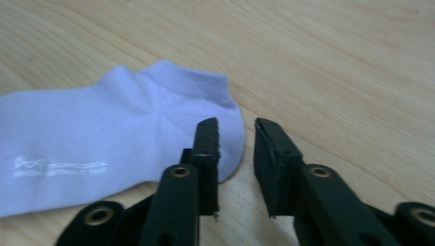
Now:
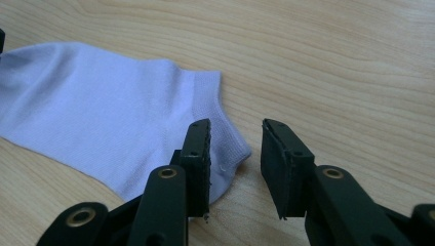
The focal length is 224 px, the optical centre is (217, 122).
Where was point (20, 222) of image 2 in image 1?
out of view
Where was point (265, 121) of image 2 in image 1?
on the gripper
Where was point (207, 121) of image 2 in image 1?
on the gripper
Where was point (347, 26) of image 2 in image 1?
out of view
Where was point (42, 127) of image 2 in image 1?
out of view
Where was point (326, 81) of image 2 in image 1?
out of view
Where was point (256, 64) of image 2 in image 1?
out of view
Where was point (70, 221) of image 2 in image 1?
on the gripper
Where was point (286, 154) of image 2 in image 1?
on the gripper
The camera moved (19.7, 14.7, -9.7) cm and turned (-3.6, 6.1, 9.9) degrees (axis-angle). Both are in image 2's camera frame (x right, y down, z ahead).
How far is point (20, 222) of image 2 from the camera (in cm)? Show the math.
Same point in image 1: out of view, so can't triangulate
Depth by eye ~ 11.4 cm
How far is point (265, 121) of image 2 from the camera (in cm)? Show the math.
Same point in image 1: it moves with the camera, so can't triangulate
Depth by eye ~ 9.6 cm
